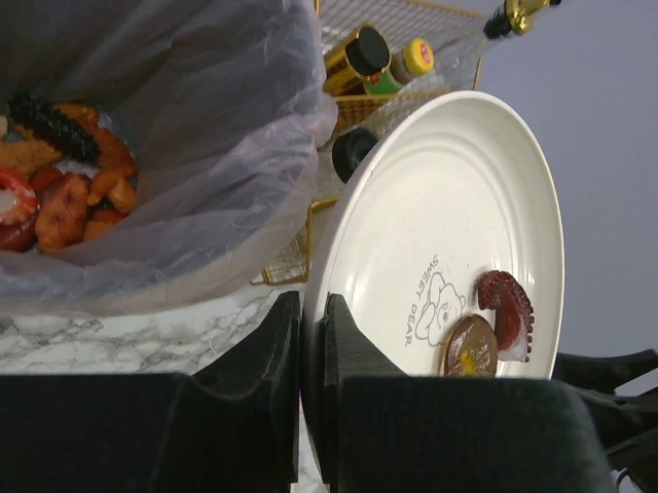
Query: How far is the point at 608,71 located from the point at 599,121 in mm? Format: JSON
Result: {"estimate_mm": 78}
Query: Depth of the point at 608,71 from the viewer in mm? Format: JSON
Result: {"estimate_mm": 644}
Query: The point at 553,257 vs the point at 46,67, which is nearer the lens? Format: JSON
Result: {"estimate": "point at 553,257"}
Query: From where the camera stands, is the point at 30,49 or the point at 599,121 closer? Format: JSON
Result: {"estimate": "point at 30,49"}
Query: Say how far the point at 553,257 is from the point at 267,143. I need it in mm. Format: JSON
Result: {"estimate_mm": 178}
Query: What's the depth to the point at 210,168 in mm? Format: JSON
Result: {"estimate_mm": 222}
Query: What's the depth to the point at 267,143 in mm? Format: JSON
Result: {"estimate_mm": 212}
